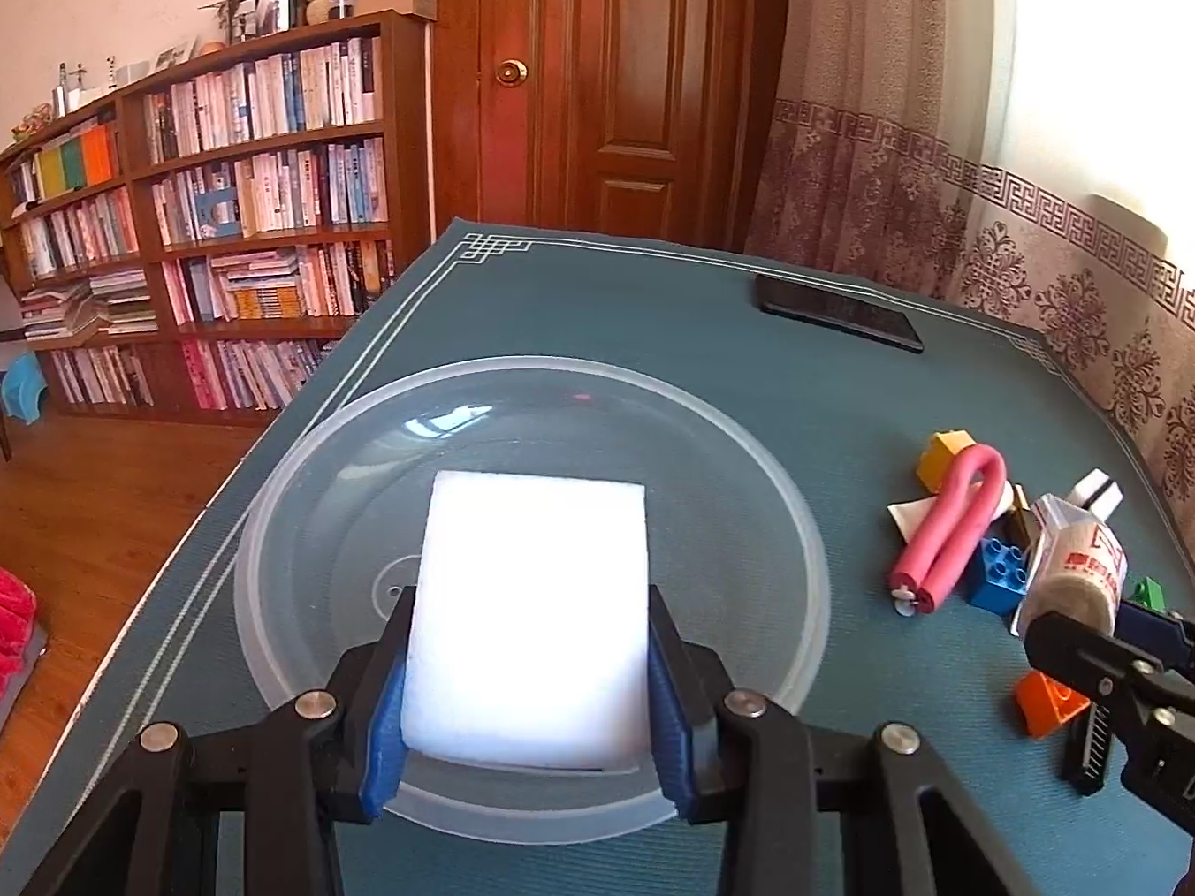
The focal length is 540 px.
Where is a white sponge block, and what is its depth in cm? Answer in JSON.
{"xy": [526, 661], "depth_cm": 9.3}
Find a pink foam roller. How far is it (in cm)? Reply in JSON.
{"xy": [943, 545], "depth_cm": 20.4}
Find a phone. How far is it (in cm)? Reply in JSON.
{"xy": [786, 298], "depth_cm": 42.9}
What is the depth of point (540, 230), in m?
0.558
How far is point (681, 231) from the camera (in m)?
1.224
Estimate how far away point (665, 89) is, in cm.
101.8
